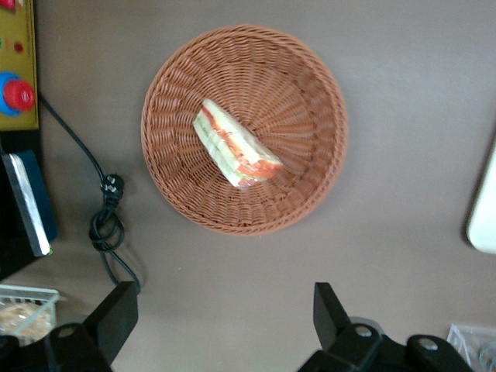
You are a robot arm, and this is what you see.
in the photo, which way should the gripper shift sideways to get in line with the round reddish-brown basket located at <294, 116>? Right.
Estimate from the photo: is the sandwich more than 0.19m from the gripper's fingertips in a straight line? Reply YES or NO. YES.
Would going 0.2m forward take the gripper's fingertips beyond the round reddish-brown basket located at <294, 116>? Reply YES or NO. NO.
